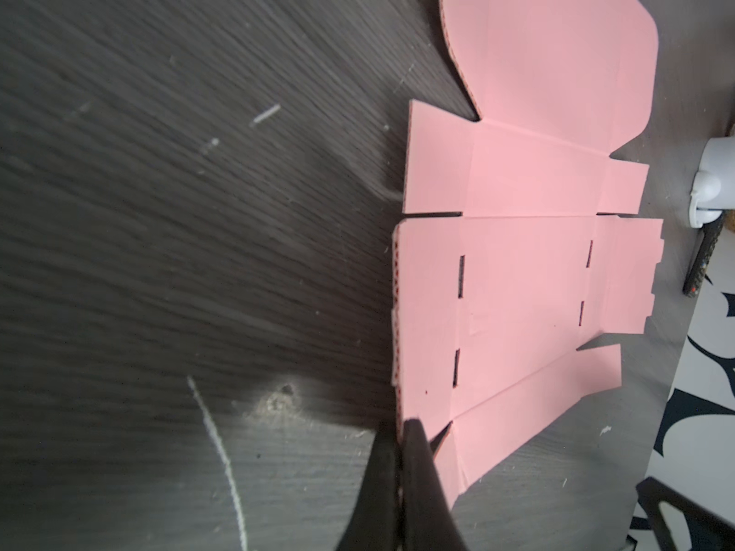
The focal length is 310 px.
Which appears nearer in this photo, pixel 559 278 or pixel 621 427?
pixel 559 278

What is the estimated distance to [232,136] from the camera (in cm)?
8.7

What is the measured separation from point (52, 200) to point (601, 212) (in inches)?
10.08

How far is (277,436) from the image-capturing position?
11.3 cm

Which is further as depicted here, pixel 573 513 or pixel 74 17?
pixel 573 513

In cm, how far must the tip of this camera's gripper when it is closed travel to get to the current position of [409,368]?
3.3

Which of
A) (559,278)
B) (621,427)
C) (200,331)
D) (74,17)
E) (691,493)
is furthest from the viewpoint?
(691,493)

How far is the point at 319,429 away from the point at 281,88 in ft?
0.364

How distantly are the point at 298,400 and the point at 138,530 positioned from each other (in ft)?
0.168

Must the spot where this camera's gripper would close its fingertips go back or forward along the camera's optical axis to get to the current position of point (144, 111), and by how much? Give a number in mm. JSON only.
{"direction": "back", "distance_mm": 20}

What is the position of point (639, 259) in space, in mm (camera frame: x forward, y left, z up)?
(247, -235, 13)

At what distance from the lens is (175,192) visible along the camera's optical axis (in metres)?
0.083

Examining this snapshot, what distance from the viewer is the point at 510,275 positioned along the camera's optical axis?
14.8 cm

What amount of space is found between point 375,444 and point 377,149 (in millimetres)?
88

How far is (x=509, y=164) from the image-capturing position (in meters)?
0.133

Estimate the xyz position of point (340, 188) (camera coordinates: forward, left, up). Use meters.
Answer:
(0.106, 0.009, 0.028)

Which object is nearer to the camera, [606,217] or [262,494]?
[262,494]

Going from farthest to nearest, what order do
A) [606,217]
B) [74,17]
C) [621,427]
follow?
1. [621,427]
2. [606,217]
3. [74,17]

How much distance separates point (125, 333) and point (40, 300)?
0.055 ft

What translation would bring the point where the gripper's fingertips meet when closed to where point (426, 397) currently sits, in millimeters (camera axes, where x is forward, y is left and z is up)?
(38, -18, -3)

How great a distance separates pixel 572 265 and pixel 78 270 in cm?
22.1

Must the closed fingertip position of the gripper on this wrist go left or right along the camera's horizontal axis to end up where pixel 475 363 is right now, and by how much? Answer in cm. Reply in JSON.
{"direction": "right", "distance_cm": 4.4}

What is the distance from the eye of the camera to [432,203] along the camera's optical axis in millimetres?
117

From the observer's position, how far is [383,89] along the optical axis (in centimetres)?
10.6

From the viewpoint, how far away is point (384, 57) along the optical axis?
104 millimetres

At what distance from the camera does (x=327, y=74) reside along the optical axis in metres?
0.096

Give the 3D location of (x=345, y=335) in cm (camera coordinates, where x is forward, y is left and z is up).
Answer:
(12.0, 0.8, -2.1)
